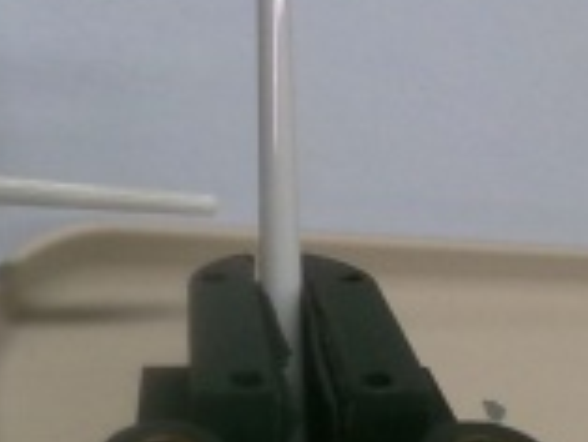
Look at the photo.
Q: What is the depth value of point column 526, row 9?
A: Roughly 0.334 m
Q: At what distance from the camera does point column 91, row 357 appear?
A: Roughly 0.158 m
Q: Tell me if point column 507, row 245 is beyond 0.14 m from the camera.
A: Yes
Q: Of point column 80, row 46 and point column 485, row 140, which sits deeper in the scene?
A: Point column 485, row 140
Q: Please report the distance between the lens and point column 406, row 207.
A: Roughly 0.238 m
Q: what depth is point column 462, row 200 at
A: Roughly 0.251 m
